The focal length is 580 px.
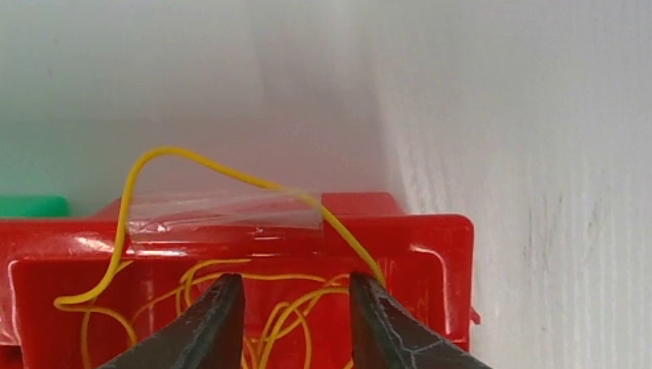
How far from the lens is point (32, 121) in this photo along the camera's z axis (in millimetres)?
206

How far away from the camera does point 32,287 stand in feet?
0.445

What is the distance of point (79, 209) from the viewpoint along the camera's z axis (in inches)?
8.36

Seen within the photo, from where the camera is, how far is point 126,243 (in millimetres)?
128

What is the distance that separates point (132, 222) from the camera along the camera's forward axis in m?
0.129

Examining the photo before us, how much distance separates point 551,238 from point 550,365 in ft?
0.174

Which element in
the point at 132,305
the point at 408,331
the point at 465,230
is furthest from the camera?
the point at 132,305

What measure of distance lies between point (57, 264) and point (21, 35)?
0.105m

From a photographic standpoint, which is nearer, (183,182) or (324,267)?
(324,267)

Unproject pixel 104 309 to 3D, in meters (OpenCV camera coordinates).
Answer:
(-0.067, 0.038, 0.169)

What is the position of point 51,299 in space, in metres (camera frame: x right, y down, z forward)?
(-0.071, 0.029, 0.142)

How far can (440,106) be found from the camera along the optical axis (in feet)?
0.686

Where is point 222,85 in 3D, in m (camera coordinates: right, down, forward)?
(-0.037, -0.035, 0.206)

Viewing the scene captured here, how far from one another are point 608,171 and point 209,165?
0.147m

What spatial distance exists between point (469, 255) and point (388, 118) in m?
0.086

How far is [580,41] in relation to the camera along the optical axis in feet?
0.677

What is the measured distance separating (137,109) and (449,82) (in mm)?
112

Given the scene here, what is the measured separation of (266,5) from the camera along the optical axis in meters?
0.202

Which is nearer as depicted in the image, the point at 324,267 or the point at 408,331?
the point at 408,331

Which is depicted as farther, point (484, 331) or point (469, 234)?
point (484, 331)

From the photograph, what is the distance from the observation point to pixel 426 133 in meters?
0.211

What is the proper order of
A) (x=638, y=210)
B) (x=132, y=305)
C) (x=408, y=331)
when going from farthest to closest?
(x=638, y=210), (x=132, y=305), (x=408, y=331)

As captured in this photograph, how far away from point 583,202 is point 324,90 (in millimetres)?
105
